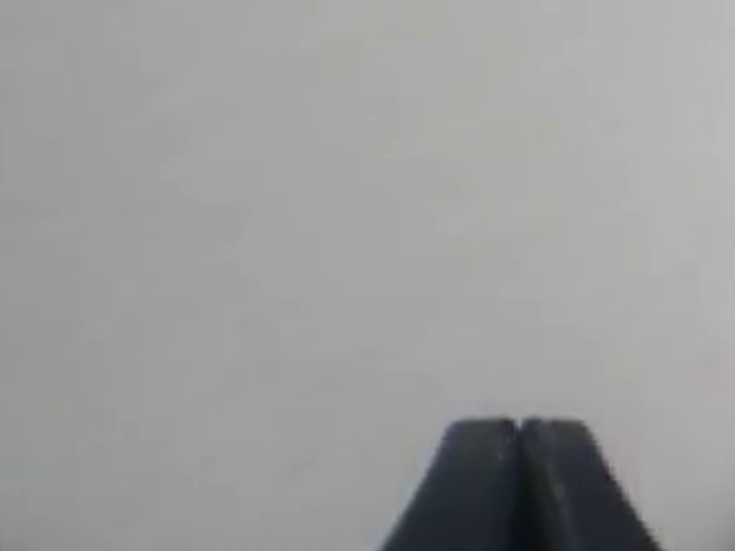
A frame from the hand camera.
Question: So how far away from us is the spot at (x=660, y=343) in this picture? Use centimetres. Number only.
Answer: 41.5

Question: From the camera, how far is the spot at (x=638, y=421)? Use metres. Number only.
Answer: 0.394

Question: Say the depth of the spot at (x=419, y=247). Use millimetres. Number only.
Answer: 438

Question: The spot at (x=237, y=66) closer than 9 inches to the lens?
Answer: no

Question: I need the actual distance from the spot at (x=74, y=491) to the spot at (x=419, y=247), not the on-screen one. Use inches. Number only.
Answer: 5.5

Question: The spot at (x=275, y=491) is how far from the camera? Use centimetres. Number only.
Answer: 37.2

